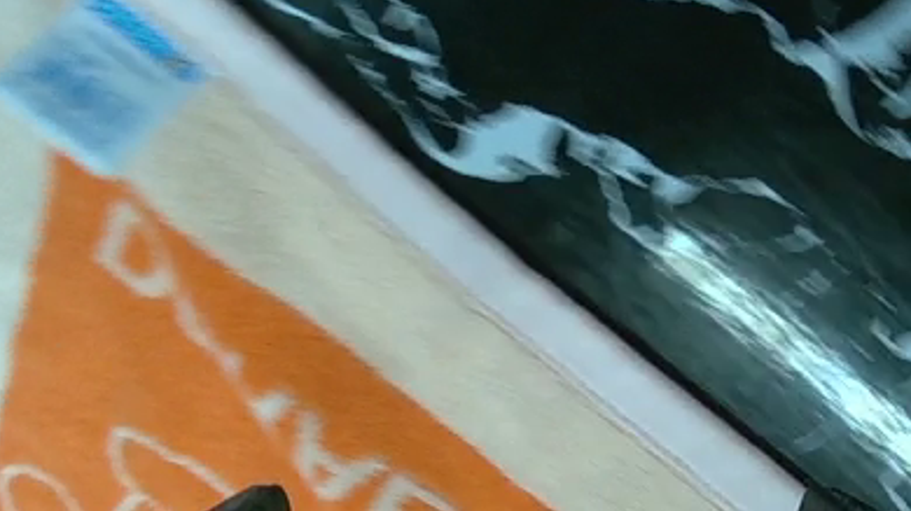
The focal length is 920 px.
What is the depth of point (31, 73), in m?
0.234
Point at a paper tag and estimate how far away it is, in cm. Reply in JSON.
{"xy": [103, 78], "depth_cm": 22.2}
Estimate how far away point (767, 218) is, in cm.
18.4
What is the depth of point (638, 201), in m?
0.193
